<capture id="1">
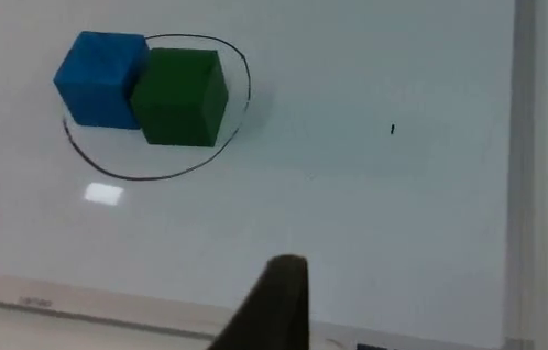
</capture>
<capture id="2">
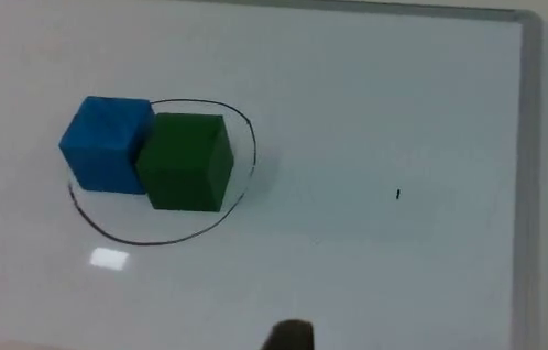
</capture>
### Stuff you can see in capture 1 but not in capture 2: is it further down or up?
down

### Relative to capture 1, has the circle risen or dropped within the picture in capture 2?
dropped

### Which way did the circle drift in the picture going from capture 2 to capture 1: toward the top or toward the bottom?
toward the top

